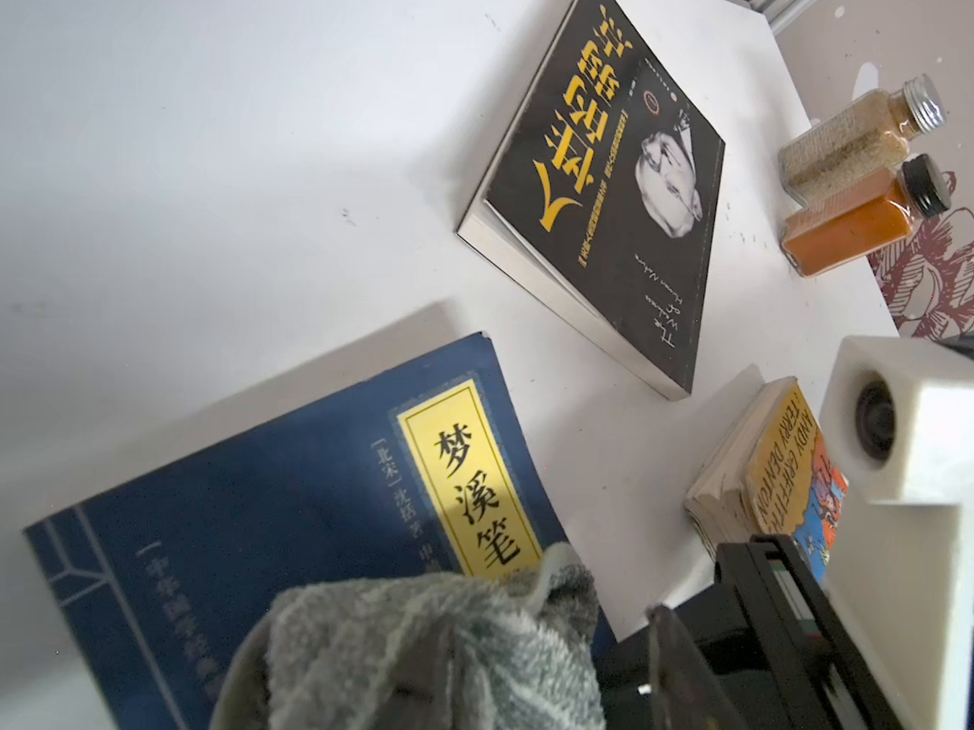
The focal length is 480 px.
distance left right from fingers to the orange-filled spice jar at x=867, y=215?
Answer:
Right: 23.7 centimeters
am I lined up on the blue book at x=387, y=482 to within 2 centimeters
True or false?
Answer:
False
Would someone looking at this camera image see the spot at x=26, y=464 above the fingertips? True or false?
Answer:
True
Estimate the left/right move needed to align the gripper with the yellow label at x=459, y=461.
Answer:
Left: 3.2 centimeters
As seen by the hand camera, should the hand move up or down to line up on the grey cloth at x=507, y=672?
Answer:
Down
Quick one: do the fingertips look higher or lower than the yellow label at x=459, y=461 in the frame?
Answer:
Lower
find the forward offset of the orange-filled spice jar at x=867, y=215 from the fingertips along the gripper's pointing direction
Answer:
Approximately 30.5 centimeters
